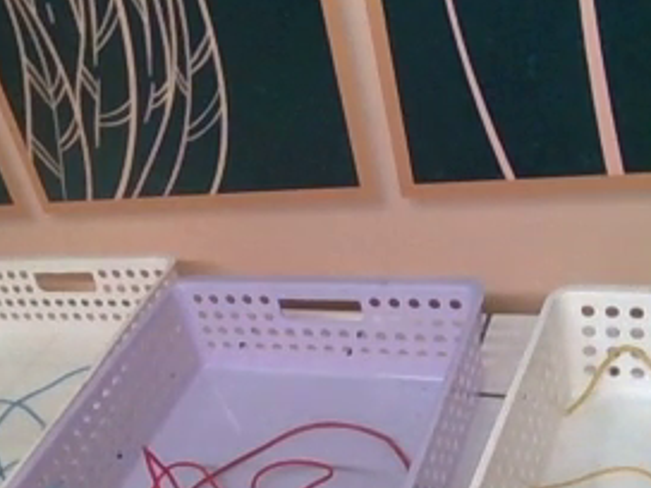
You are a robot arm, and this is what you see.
[request] Would you say pixel column 582, row 96 sits under 40 cm away from the camera?
Options: Yes | No
[reply] No
[request] Distance between pixel column 197, row 474 and pixel column 281, row 82 please
Options: 30.0 cm | 45.5 cm
[reply] 30.0 cm
[request] How far is pixel column 582, row 96 from pixel column 494, row 206?
Options: 5.9 cm | 10.5 cm | 3.4 cm | 18.6 cm
[reply] 10.5 cm
[request] How far away from the viewer does pixel column 494, row 206 sit?
Options: 41.1 cm | 73.2 cm
[reply] 73.2 cm
[request] Checking: how far is pixel column 309, row 84 from my camera right now?
Options: 37.6 cm | 72.6 cm
[reply] 72.6 cm
[request] what is distance of pixel column 288, row 415 to the camera
Options: 128.9 cm | 70.3 cm
[reply] 70.3 cm
[request] how far is it pixel column 197, row 309 to pixel column 309, row 84
Options: 39.5 cm | 9.7 cm | 19.6 cm
[reply] 19.6 cm
